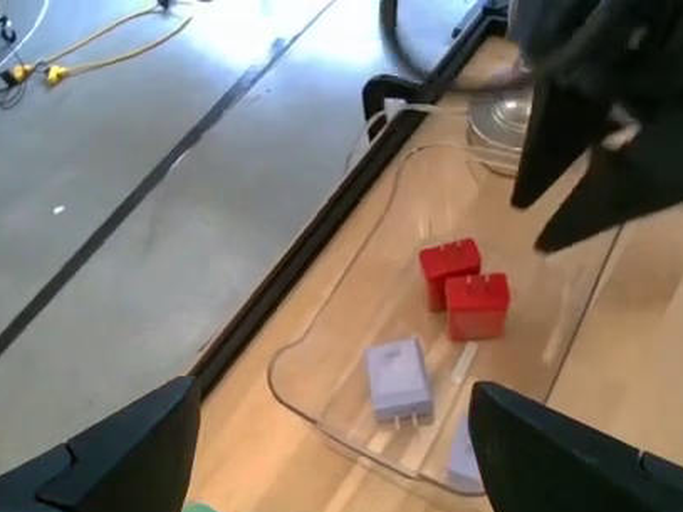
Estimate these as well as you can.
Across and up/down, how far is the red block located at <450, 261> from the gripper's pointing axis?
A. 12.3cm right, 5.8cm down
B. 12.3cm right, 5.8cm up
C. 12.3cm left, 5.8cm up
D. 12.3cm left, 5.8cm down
A

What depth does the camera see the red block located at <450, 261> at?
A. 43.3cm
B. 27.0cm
A

